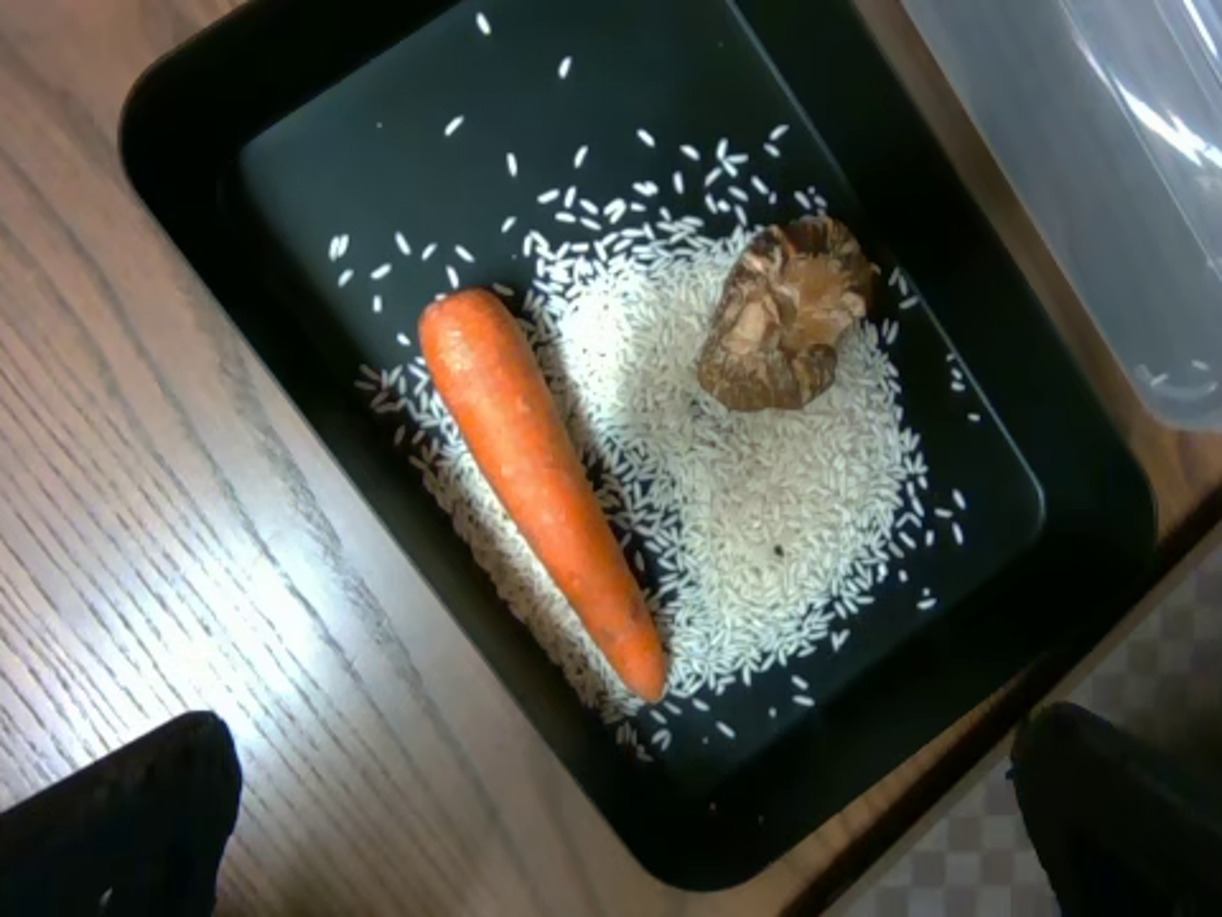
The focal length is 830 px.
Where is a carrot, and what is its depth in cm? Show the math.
Position in the image: (479, 355)
Edges: (448, 299), (648, 698)
Size in pixels = √((648 - 448)² + (698 - 299)²) = 446 px
Physical size ≈ 13.2 cm
Depth = focal length × physical size / size in pixels = 830 × 13.2 / 446 = 24.6 cm
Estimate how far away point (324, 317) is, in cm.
24.9
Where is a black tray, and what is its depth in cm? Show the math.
Position in the image: (286, 151)
Edges: (385, 519), (925, 132)
Size in pixels = √((925 - 385)² + (519 - 132)²) = 664 px
Physical size ≈ 19.3 cm
Depth = focal length × physical size / size in pixels = 830 × 19.3 / 664 = 24.1 cm
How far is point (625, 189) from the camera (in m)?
0.257
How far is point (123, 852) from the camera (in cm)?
7.5
